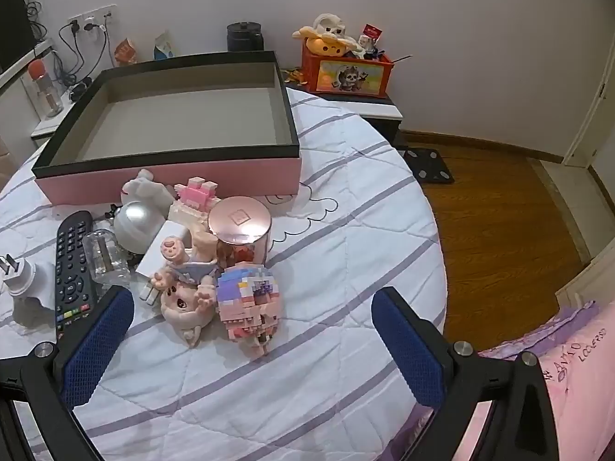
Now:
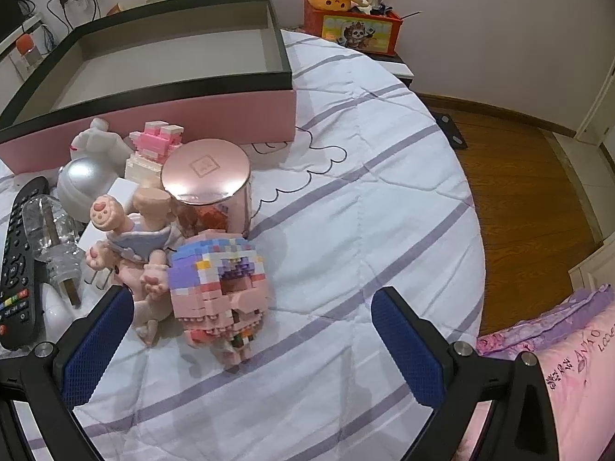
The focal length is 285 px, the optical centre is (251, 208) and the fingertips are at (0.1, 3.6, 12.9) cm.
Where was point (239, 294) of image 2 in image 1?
[265, 305]
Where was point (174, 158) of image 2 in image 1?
[216, 210]
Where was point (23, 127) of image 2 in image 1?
[69, 167]
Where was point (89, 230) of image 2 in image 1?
[146, 259]
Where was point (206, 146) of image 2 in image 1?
[239, 202]
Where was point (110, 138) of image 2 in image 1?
[157, 187]
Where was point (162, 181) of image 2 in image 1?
[209, 227]
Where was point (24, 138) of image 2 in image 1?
[69, 176]
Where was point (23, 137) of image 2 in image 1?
[68, 175]
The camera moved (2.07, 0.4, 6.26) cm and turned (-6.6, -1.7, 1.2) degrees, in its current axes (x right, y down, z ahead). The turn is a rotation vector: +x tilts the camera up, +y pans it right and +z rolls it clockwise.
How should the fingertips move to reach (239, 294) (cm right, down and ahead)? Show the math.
In image 1: (265, 305)
Lens distortion: small
Without the rotation = (265, 305) rotated by (6.6, 1.7, -1.2) degrees = (275, 269)
Parallax in x = 275 - 239 = 36 px
Pixels from centre = 275 - 251 = 24 px
Depth = (focal length * move right - pixels from centre * move ahead) / parallax = (285 * 2.07 - 24 * 6.26) / 36 = (589.95 - 150.24) / 36 = 439.71 / 36 = 12.2 cm
Right of the camera = (x - centre x) * depth / focal length = (239 - 251) * 12.2 / 285 = -0.5 cm
Down from the camera = (y - centre y) * depth / focal length = (294 - 208) * 12.2 / 285 = 3.7 cm
From the fingertips = (right, down, depth) - fingertips = (-0.5, 3.7, 12.2) - (0.1, 3.6, 12.9) = (-0.6, 0.1, -0.7) cm
Between the fingers? yes
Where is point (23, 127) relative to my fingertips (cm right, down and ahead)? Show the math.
In image 1: (69, 167)
Lens distortion: too large to triangulate
Depth ≈ 17.5 cm
Right of the camera ≈ -19.1 cm
Down from the camera ≈ -6.8 cm
From the fingertips = (right, down, depth) - fingertips = (-19.1, -6.8, 17.5) - (0.1, 3.6, 12.9) = (-19.2, -10.4, 4.6) cm
Between the fingers? no
